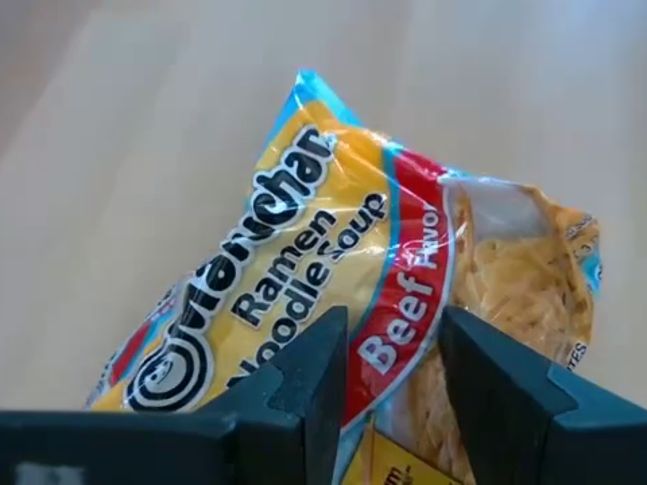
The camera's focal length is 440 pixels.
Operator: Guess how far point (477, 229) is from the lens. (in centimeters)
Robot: About 11.4 centimeters.
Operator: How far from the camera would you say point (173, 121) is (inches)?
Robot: About 6.2 inches.
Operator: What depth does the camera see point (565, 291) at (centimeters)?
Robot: About 10.9 centimeters.
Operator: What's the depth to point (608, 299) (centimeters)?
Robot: About 12.6 centimeters.
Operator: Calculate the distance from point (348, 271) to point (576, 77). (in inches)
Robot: About 4.5 inches.
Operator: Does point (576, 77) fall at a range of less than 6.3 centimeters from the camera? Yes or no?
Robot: No.
